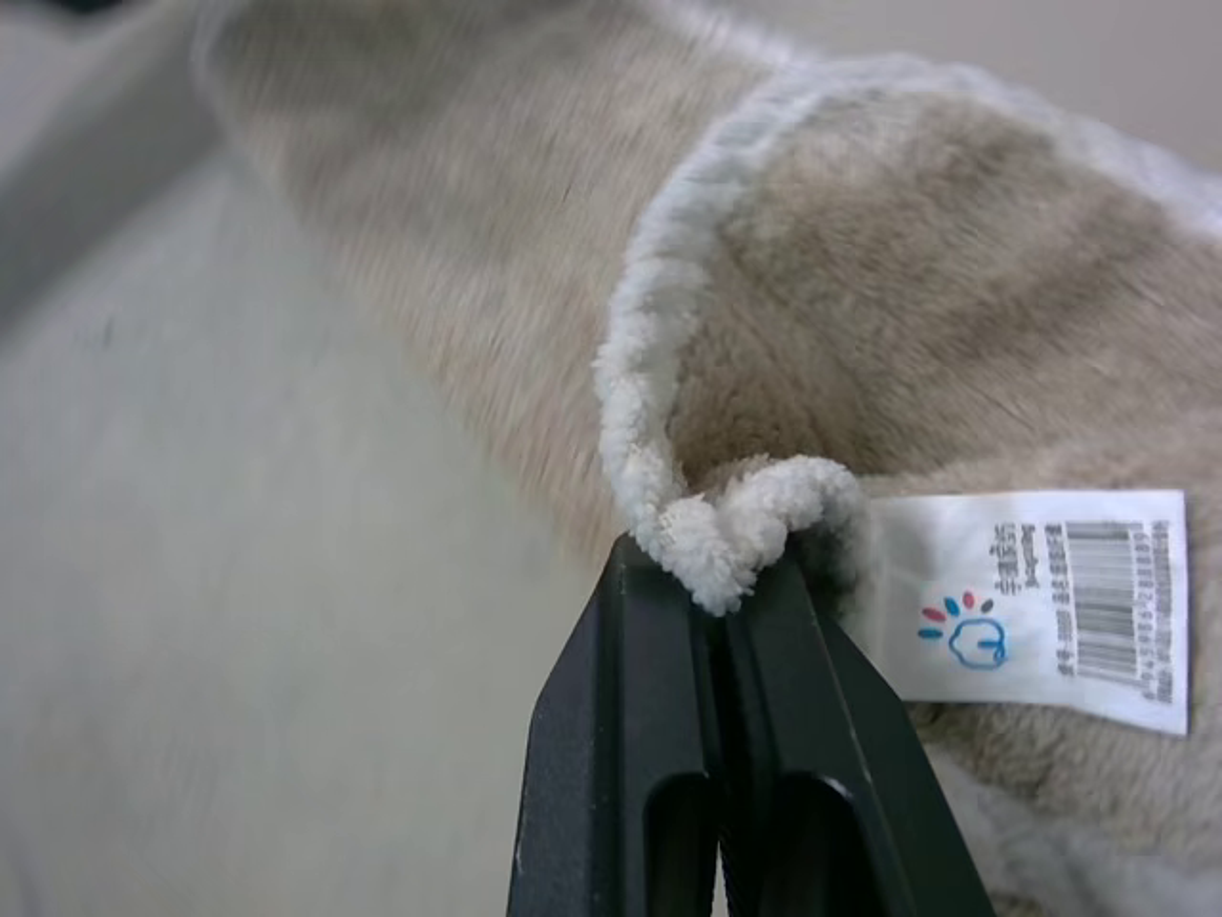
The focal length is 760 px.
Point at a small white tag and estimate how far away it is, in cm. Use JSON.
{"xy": [1041, 597], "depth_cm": 9.0}
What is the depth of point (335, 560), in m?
0.162
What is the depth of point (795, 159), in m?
0.105
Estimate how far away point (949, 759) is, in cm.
8.9
